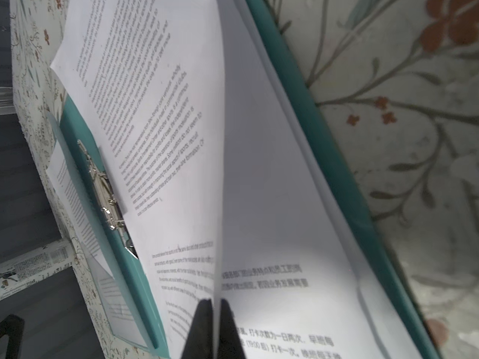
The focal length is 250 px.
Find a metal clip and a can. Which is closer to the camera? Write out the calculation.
Metal clip: pixel (100, 181), depth ≈ 25.9 cm
Can: pixel (17, 273), depth ≈ 45.1 cm
Comparison: 25.9 < 45.1
Closer: metal clip
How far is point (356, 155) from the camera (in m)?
0.090
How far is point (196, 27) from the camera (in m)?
0.118
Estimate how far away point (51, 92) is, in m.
0.354
